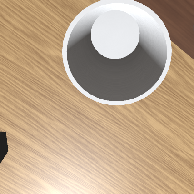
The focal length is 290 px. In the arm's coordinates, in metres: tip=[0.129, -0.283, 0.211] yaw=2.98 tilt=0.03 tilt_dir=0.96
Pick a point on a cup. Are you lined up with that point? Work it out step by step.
Cup: pixel (117, 51)
Going straight down, the gripper lands at: (119, 55)
Error right in the picture ≈ -0.003 m
Error up in the picture ≈ 0.004 m
Picture right, in the arm's axes = (cos(yaw), sin(yaw)) = (cos(2.98), sin(2.98)) = (-0.987, 0.161)
Picture up, in the arm's axes = (-sin(yaw), cos(yaw)) = (-0.161, -0.987)
Move = error right × picture right + error up × picture up = -0.003 × (-0.987, 0.161) + 0.004 × (-0.161, -0.987) = (0.002, -0.004) m
New position = tip + move = (0.129, -0.283) + (0.002, -0.004) = (0.131, -0.287) m
Length of the move = √(0.002² + (-0.004)²) = 0.004 m
Lined up (within 0.02 m)? 0.004 < 0.02, so yes
